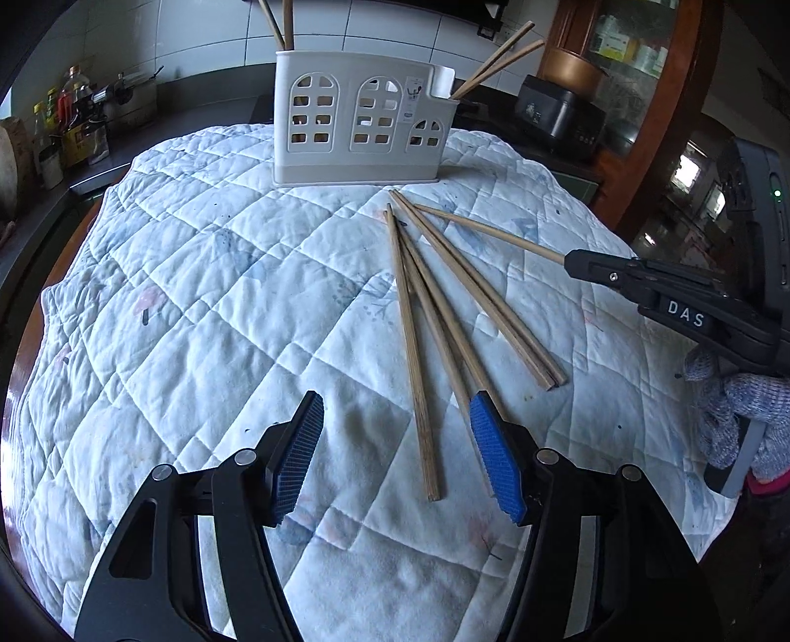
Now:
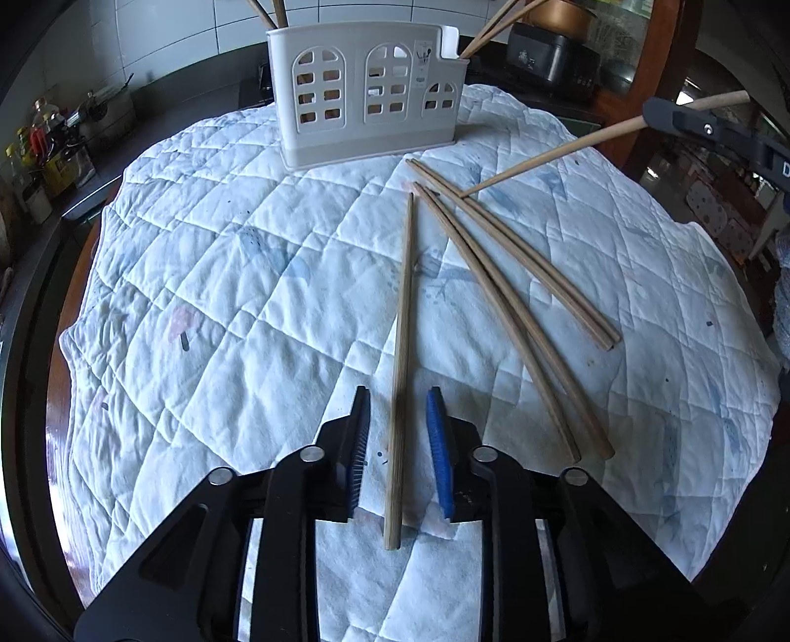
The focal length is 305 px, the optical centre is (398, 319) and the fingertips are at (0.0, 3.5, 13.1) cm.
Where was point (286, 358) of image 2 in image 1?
[225, 346]
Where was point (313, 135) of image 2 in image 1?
[301, 155]
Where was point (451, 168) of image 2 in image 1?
[425, 203]
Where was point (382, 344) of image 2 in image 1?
[315, 349]
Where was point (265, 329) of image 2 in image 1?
[215, 318]
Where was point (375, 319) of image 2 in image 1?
[313, 326]
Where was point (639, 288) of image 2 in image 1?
[600, 334]
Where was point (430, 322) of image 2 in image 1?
[364, 336]
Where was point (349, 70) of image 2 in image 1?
[341, 98]
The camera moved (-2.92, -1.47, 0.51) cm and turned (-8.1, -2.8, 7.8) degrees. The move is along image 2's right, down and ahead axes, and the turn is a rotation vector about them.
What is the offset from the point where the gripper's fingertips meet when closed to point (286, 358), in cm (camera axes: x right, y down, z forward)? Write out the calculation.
Same point in image 1: (225, 346)
Lens distortion: too large to triangulate
Depth: about 15.5 cm
Right of the camera: about -6.0 cm
Down from the camera: about 2.1 cm
Offset = (right, down, depth) - fingertips = (-6.0, 2.1, 15.5) - (0.0, 3.5, 13.1) = (-6.0, -1.4, 2.4) cm
Would closing now pinch that exact spot? no
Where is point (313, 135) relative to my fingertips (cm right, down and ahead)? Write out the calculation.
Same point in image 1: (301, 155)
Lens distortion: too large to triangulate
Depth: about 23.2 cm
Right of the camera: about -7.7 cm
Down from the camera: about -16.6 cm
Offset = (right, down, depth) - fingertips = (-7.7, -16.6, 23.2) - (0.0, 3.5, 13.1) = (-7.7, -20.1, 10.1) cm
Would closing now pinch that exact spot? no
